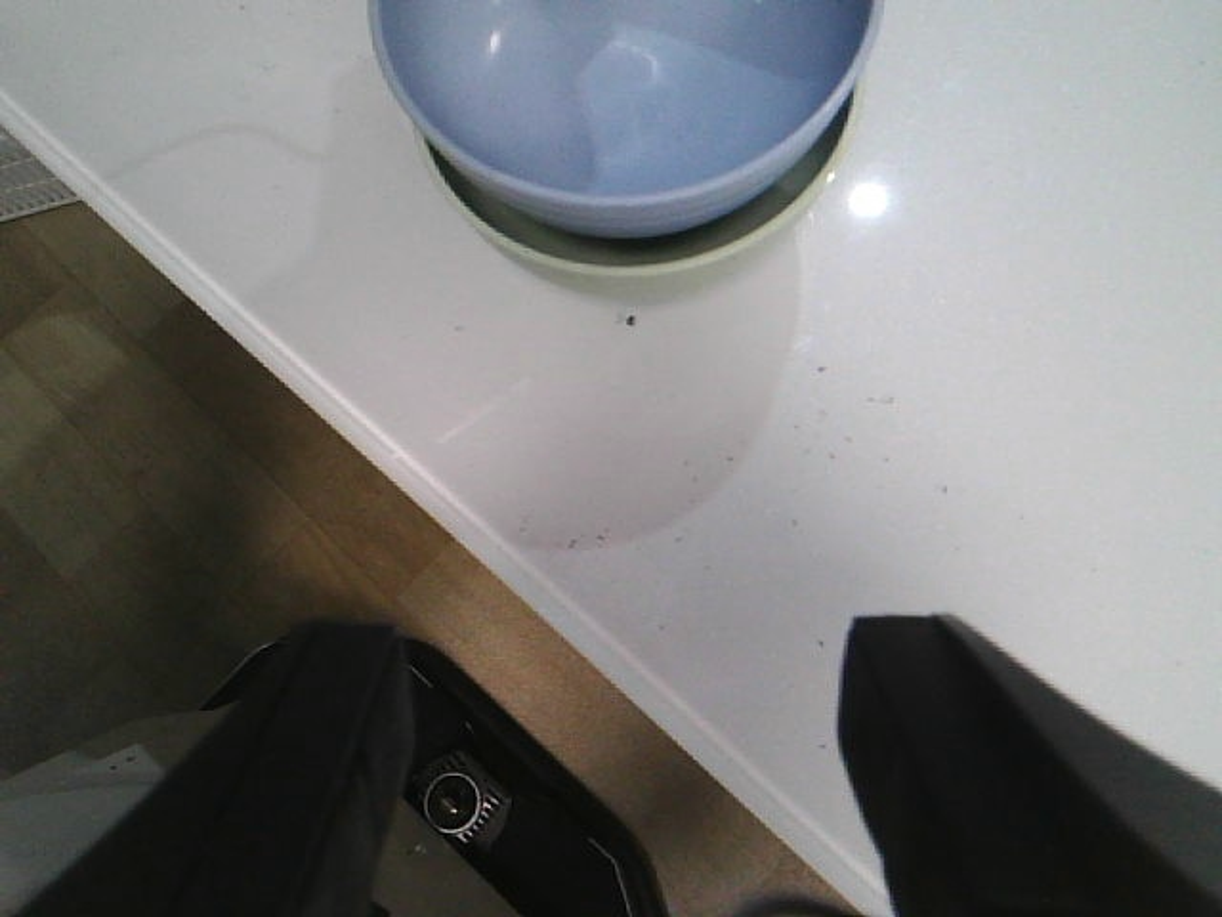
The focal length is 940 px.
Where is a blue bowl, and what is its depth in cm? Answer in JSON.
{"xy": [621, 119], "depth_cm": 33.4}
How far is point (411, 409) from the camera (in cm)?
32.2
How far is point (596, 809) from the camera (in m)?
0.954
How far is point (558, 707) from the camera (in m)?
1.014
